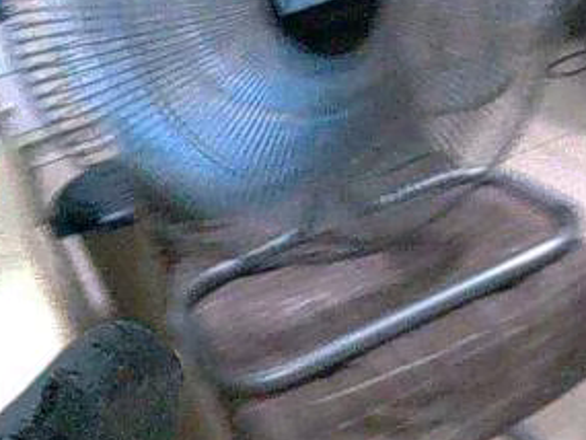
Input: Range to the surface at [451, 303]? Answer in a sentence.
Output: Measured from the camera, the surface at [451, 303] is 71.4 cm away.
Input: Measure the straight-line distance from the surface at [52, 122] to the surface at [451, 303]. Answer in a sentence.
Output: The distance from the surface at [52, 122] to the surface at [451, 303] is 34.8 cm.
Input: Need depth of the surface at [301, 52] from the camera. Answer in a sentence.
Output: Along the camera's viewing axis, the surface at [301, 52] is 61.0 cm out.
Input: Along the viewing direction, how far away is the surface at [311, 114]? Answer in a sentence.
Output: The surface at [311, 114] has a depth from the camera of 63.4 cm.
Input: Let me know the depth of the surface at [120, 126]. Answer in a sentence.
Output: The depth of the surface at [120, 126] is 60.9 cm.
